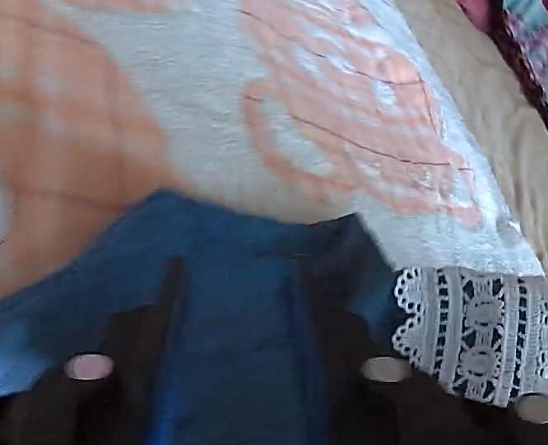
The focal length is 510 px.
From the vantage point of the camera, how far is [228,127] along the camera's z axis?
0.797 ft

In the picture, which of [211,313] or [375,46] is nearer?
[211,313]

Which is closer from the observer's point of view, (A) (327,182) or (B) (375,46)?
(A) (327,182)

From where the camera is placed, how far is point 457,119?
49.5cm

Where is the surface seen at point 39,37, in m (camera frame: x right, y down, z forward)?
(-0.100, -0.076, 0.187)

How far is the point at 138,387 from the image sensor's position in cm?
7.9

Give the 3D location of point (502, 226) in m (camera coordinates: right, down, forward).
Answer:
(0.211, 0.009, 0.436)

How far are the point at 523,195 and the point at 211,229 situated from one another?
48.4 centimetres

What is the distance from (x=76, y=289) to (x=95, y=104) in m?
0.087

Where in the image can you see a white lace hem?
(476,327)

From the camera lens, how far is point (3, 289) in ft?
0.456

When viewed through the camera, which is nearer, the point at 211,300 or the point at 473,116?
the point at 211,300

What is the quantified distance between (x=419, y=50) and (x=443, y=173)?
0.203m

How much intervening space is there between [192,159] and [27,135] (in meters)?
0.074

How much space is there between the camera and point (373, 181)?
0.315 m

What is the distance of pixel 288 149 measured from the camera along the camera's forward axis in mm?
268

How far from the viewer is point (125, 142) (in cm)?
19.7

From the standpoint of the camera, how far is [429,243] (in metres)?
0.326
